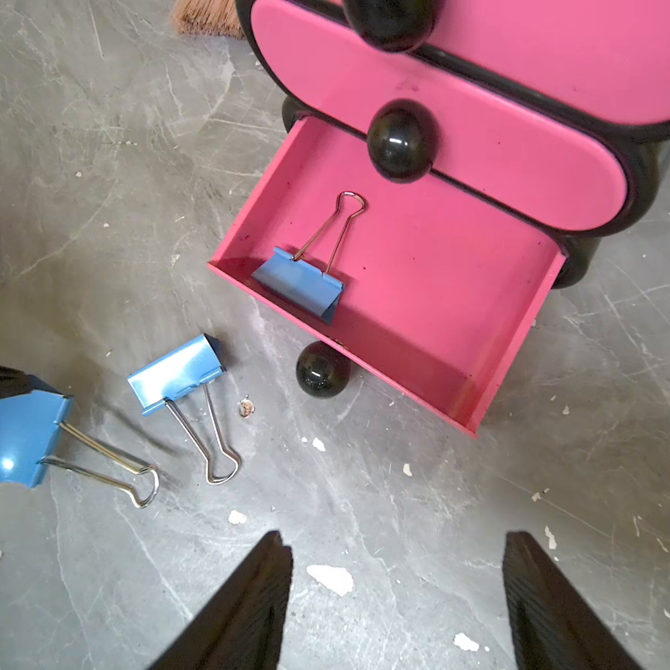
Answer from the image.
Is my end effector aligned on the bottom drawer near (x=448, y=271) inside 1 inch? nope
